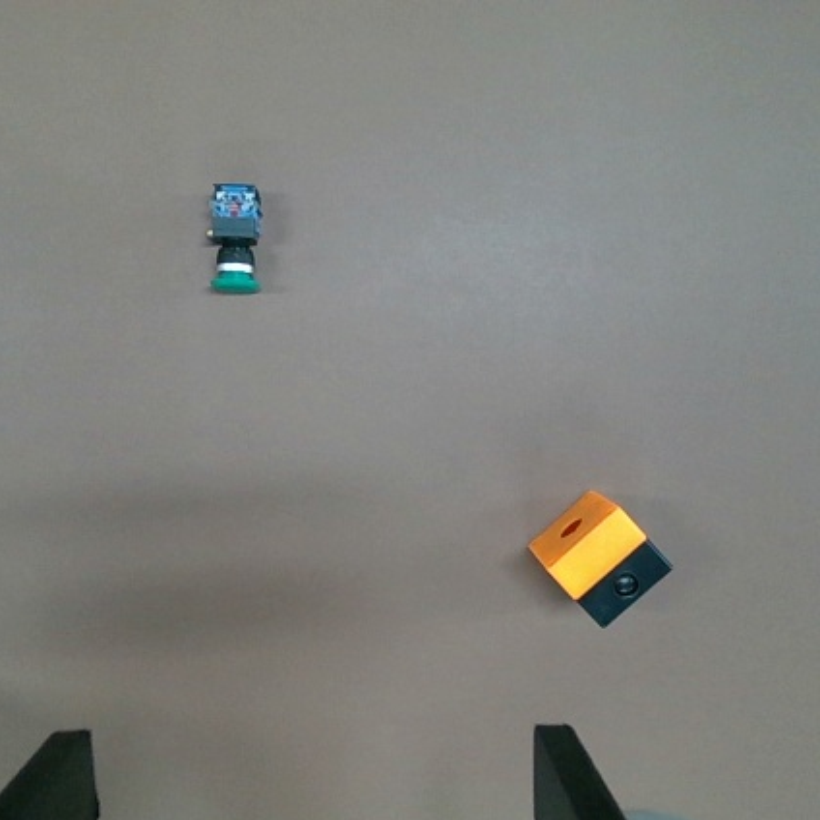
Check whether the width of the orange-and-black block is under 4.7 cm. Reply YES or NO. NO.
